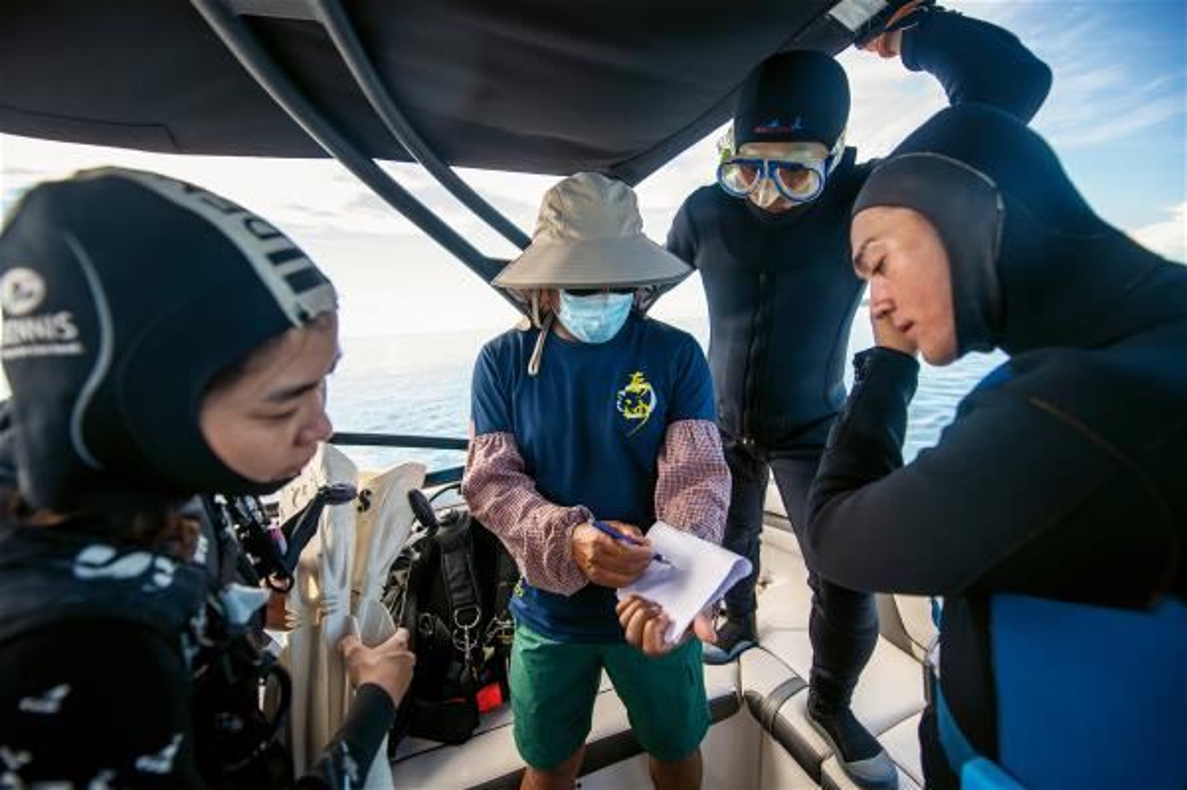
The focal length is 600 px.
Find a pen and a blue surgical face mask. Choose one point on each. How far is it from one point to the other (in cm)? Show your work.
Pen: pixel (626, 539), depth ≈ 92.6 cm
Blue surgical face mask: pixel (594, 315), depth ≈ 105.3 cm
Gap in the image plane ≈ 36.5 cm
Depth gap = 105.3 - 92.6 = 12.7 cm
Distance = √(gap in the image plane² + depth gap²) = √(36.5² + 12.7²) = 38.6 cm
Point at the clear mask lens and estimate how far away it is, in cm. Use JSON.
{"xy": [772, 179], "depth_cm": 125.0}
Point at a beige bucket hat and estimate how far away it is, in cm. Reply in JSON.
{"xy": [590, 242], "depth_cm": 103.6}
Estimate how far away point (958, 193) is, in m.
0.619
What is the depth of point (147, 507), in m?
0.569
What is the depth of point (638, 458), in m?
1.080
